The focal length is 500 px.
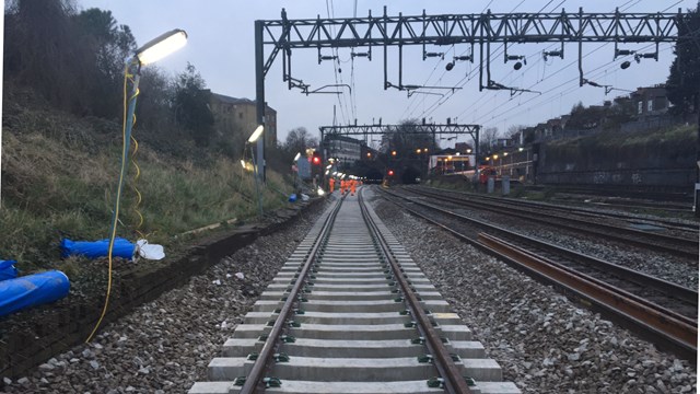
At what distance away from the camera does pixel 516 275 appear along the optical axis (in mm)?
8312

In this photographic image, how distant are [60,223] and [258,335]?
3644 millimetres

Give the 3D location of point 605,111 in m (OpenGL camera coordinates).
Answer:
(37.21, 12.51, -72.38)

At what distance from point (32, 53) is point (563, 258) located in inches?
717

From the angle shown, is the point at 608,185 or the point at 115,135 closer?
the point at 115,135

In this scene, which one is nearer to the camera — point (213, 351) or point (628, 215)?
point (213, 351)

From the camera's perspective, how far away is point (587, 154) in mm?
49500

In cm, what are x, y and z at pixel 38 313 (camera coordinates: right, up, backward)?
(-264, -99, -421)

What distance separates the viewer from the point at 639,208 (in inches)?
858

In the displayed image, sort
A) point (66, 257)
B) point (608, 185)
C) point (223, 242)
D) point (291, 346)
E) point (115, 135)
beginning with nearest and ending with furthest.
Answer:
point (291, 346) < point (66, 257) < point (223, 242) < point (115, 135) < point (608, 185)

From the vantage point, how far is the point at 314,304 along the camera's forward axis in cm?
686

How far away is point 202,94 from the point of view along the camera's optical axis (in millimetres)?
37688

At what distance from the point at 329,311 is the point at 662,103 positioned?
286 feet

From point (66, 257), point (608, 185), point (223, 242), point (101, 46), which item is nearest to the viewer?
point (66, 257)

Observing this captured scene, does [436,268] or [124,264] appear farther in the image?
[436,268]

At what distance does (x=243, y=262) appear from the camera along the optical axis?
9672 millimetres

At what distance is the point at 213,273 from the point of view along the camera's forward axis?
8.20 meters

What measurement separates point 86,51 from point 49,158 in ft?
45.8

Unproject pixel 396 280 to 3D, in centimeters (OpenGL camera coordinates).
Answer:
(78, -140, -833)

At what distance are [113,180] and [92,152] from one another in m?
3.22

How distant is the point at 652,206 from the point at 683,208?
237 cm

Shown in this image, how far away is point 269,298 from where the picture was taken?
7.48 m

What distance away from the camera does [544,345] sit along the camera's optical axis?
550 cm
